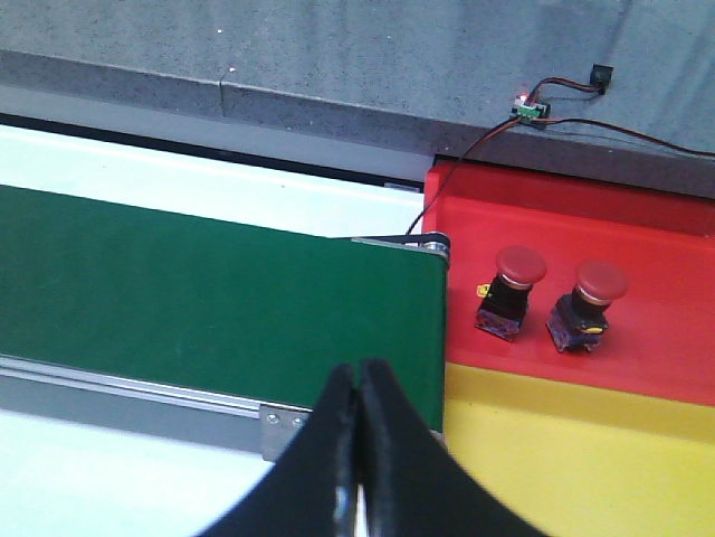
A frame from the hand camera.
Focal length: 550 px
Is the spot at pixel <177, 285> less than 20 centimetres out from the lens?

Nope.

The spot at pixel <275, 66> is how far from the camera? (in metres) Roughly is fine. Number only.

0.57

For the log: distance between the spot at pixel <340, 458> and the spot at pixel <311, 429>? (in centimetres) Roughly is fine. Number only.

1

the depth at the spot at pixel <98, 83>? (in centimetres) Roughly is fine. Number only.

55

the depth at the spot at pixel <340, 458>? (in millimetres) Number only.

78

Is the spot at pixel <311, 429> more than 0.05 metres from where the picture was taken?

Yep.

